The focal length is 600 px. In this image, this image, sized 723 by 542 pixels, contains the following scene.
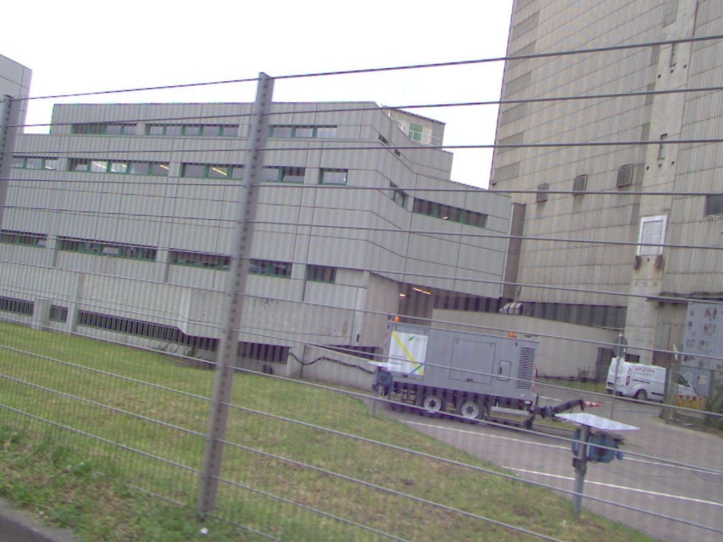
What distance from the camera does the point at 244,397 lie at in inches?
479

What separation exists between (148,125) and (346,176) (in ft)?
72.8

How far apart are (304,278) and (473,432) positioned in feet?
43.3

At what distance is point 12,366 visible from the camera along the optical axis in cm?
1165

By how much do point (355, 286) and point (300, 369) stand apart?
5202mm

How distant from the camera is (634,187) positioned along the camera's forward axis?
243 cm

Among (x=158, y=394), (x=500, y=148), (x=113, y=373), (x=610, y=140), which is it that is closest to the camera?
(x=610, y=140)

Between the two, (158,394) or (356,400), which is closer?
(158,394)

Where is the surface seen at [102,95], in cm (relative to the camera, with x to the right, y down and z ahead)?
(-175, -113, 411)

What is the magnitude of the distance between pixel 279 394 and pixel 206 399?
9.49 feet

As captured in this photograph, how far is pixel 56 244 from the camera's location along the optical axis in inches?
1253

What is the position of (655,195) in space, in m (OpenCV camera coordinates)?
(1.17, -0.29, 2.41)

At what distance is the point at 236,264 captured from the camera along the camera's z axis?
133 inches

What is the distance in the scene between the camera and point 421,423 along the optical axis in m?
14.3

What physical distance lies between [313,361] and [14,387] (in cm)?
1201

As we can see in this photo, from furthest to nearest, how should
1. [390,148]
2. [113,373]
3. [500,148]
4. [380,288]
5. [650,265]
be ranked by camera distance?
[650,265], [380,288], [113,373], [390,148], [500,148]

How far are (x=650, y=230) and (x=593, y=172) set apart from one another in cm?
4107

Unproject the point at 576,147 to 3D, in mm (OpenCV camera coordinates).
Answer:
(896, -496, 2540)

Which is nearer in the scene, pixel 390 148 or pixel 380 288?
pixel 390 148

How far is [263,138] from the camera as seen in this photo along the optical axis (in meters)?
3.46

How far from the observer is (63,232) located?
104ft

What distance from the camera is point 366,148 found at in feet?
10.1

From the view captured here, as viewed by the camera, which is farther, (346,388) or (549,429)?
(346,388)
